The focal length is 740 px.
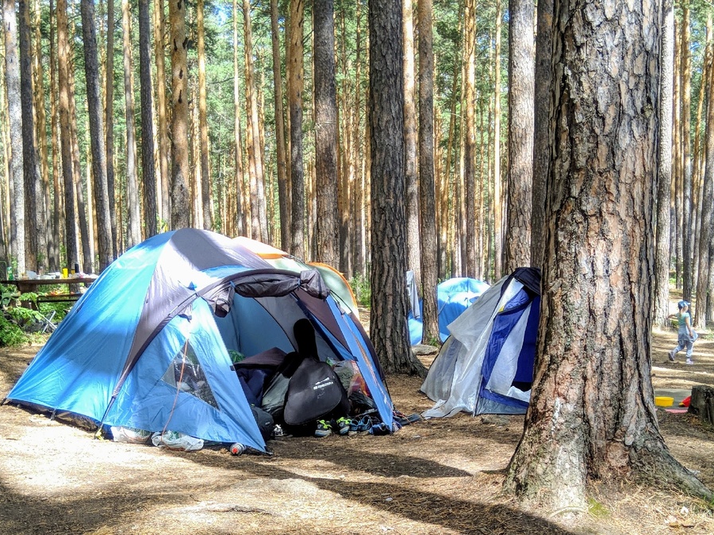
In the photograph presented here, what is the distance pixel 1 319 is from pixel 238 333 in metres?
4.44

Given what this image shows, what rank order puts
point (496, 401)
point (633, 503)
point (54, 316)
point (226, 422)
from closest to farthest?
point (633, 503), point (226, 422), point (496, 401), point (54, 316)

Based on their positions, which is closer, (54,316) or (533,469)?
(533,469)

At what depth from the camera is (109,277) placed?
753 centimetres

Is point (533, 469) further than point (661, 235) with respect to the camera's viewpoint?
No

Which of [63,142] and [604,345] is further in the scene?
[63,142]

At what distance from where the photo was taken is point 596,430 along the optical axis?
370 centimetres

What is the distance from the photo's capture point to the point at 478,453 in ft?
18.9

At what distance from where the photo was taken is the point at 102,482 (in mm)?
4952

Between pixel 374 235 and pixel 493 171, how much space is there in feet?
59.9

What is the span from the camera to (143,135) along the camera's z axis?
17.8 metres

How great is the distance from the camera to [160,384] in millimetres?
6421

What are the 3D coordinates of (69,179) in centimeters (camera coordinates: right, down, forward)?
(-722, -221, 1859)

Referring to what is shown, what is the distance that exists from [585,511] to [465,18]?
24.8 meters

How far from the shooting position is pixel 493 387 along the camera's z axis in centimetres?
757

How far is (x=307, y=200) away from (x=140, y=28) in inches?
948

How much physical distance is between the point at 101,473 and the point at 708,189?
18468 mm

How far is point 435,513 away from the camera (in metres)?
3.81

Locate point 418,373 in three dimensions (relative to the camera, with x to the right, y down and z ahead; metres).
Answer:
(0.77, 1.34, 9.36)

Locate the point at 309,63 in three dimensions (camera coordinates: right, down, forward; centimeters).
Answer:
(-190, -821, 2992)

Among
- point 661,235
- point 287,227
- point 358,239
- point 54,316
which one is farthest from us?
point 358,239

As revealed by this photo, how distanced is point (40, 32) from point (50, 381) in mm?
22675

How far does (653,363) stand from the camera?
12.6 m
